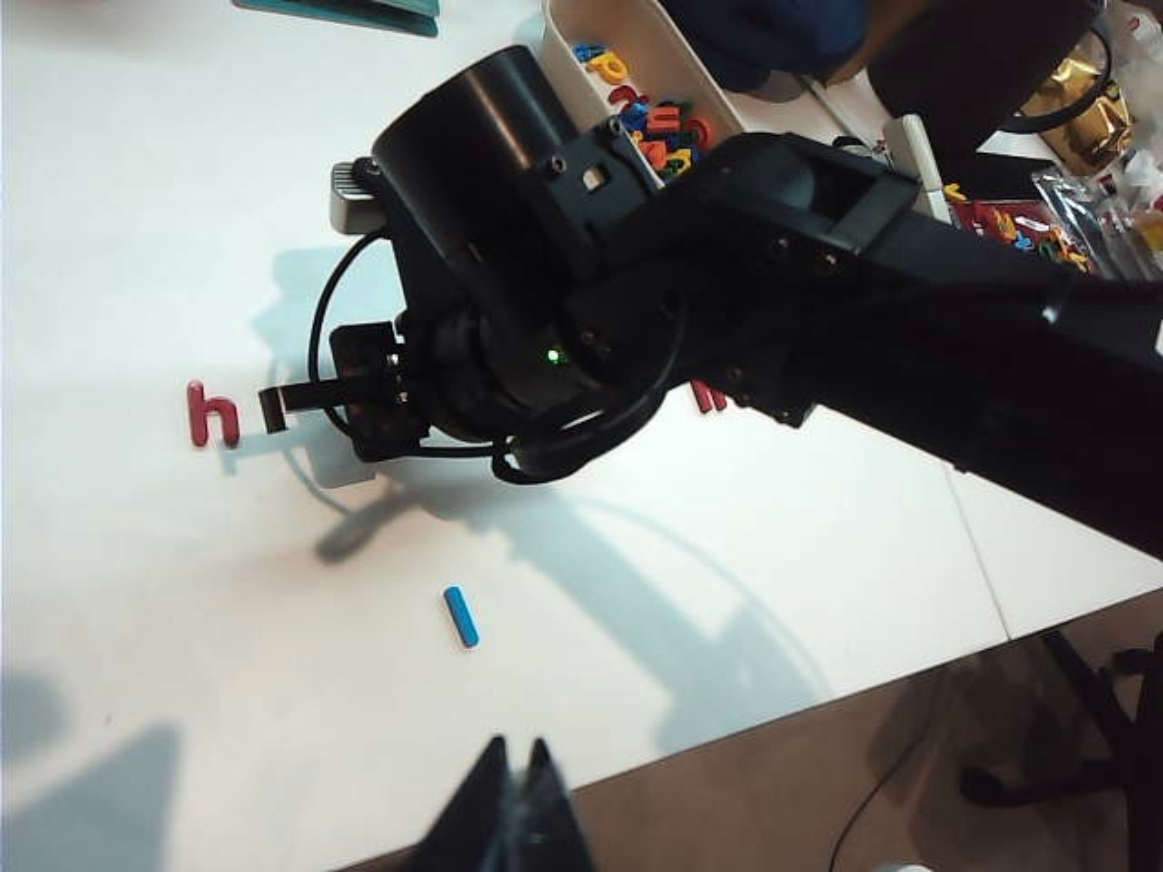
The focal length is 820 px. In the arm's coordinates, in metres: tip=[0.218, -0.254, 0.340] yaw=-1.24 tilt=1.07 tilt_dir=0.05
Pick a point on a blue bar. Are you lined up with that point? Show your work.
Blue bar: at (455, 598)
Going straight down, the gripper lands at: (232, 846)
Gap right in the image ≈ 0.080 m
Gap up in the image ≈ 0.115 m
Image right, in the arm's axes = (cos(yaw), sin(yaw)) = (cos(-1.24), sin(-1.24)) = (0.325, -0.946)
Image up, in the arm's axes = (-sin(yaw), cos(yaw)) = (0.946, 0.325)
Move = gap right · image right + gap up · image up = 0.080 · (0.325, -0.946) + 0.115 · (0.946, 0.325) = (0.135, -0.038) m
Target = tip + move = (0.218, -0.254) + (0.135, -0.038) = (0.353, -0.292) m
Length of the move = √(0.135² + (-0.038)²) = 0.140 m
Lined up (within 0.02 m)? 0.140 ≥ 0.02, so no
